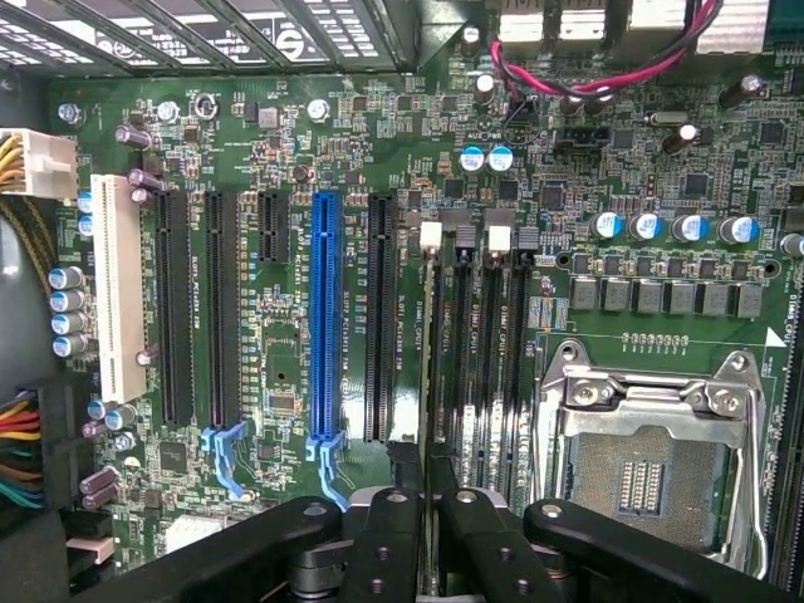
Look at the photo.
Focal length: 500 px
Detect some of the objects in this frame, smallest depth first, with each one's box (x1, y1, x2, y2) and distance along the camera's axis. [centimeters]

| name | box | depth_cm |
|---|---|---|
| black expansion slot | [445, 226, 476, 446] | 15.9 |
| black expansion slot | [364, 195, 397, 442] | 17.3 |
| black memory slot | [501, 255, 533, 500] | 17.3 |
| green computer motherboard | [50, 44, 804, 572] | 17.3 |
| black memory slot | [476, 265, 503, 487] | 17.6 |
| white expansion slot | [0, 128, 78, 202] | 17.7 |
| black expansion slot | [258, 190, 290, 264] | 17.7 |
| black expansion slot | [205, 192, 240, 428] | 17.9 |
| white expansion slot | [90, 175, 147, 403] | 18.0 |
| black memory slot | [427, 264, 445, 440] | 18.5 |
| blue expansion slot | [307, 191, 347, 510] | 18.5 |
| black expansion slot | [155, 191, 193, 426] | 18.9 |
| white power connector | [165, 515, 225, 554] | 20.1 |

